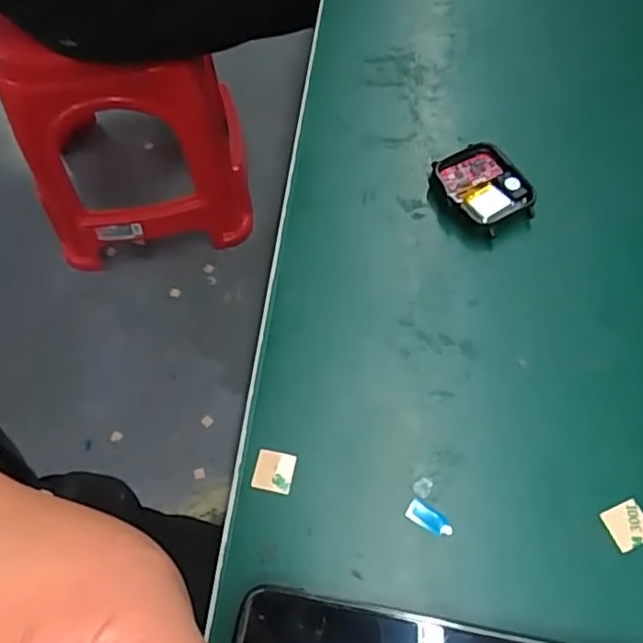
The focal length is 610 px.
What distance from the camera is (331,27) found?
1.214 ft

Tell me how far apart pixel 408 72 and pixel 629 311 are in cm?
17.2

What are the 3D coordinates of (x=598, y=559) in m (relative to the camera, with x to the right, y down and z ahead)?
(0.104, 0.089, 0.229)

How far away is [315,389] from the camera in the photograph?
0.259 m

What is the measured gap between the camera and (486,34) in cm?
35.3

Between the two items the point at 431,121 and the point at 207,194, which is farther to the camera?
the point at 207,194

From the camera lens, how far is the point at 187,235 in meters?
1.063

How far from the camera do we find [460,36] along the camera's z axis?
348mm

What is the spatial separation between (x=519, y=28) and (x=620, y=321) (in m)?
0.196

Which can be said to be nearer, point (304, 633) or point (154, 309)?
point (304, 633)

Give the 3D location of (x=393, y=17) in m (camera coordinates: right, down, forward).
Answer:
(0.042, -0.180, 0.359)

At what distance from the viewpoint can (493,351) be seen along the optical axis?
263 mm

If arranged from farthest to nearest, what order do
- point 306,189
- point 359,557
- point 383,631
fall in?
point 306,189 → point 359,557 → point 383,631

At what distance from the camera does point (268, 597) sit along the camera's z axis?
21.3 centimetres

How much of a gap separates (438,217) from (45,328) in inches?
38.21

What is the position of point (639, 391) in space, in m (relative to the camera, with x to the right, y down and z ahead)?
(0.134, 0.029, 0.257)

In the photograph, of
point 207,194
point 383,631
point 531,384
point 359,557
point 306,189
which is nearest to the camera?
point 383,631

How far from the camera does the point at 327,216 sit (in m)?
0.292

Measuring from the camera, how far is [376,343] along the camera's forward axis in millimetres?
267

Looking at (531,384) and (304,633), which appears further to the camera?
(531,384)

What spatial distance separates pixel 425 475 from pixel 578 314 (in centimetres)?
10.3

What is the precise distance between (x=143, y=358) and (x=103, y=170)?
45.5cm

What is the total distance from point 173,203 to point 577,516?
34.24 inches
